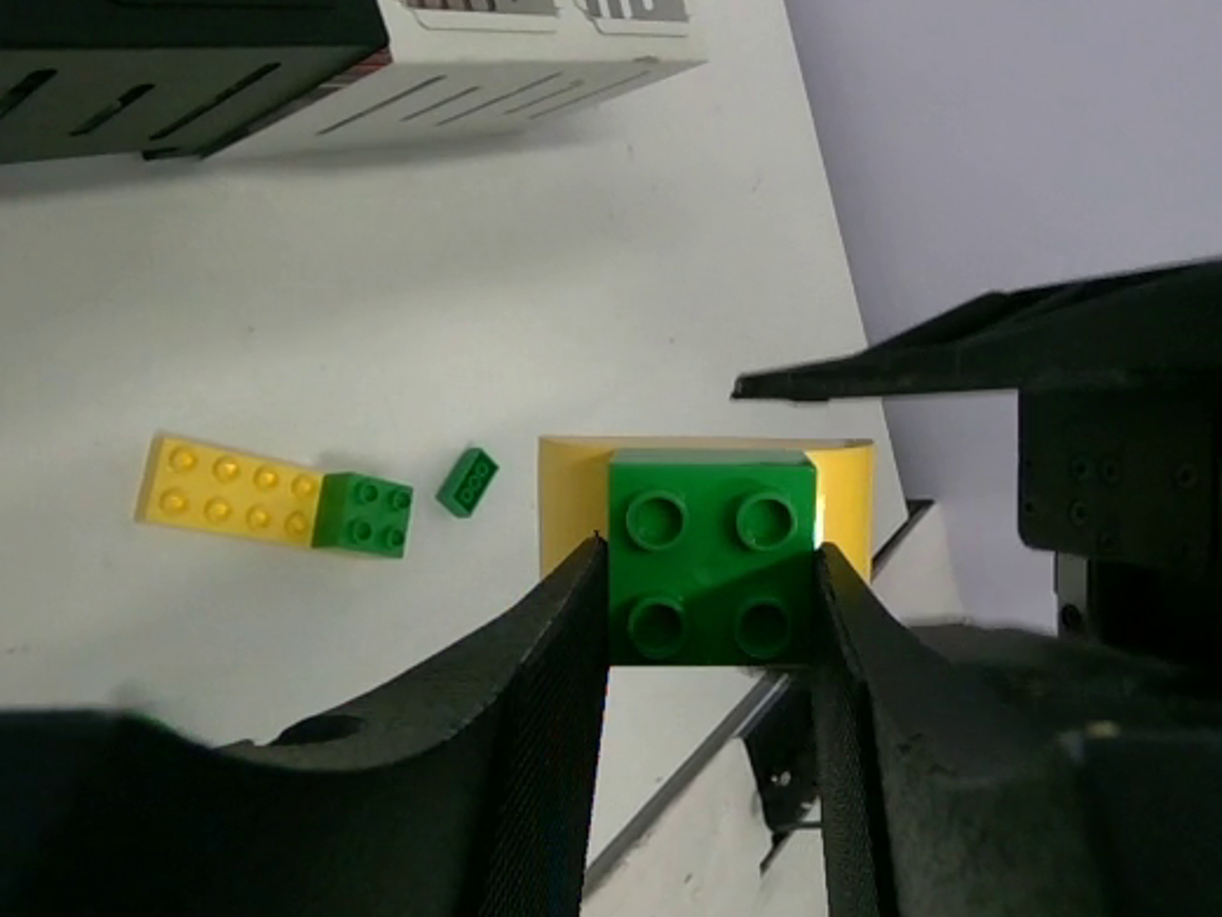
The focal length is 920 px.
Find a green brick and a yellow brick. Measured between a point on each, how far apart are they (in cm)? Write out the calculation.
Green brick: at (711, 526), depth ≈ 13.7 cm
Yellow brick: at (200, 486), depth ≈ 34.4 cm
Offset in the image plane ≈ 20.2 cm
Depth offset = 34.4 - 13.7 = 20.7 cm
Total distance = sqrt(offset in the image plane^2 + depth offset^2) = sqrt(20.2^2 + 20.7^2) = 28.9 cm
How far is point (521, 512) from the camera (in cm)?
48.6
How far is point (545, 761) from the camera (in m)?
0.10
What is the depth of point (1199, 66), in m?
0.69
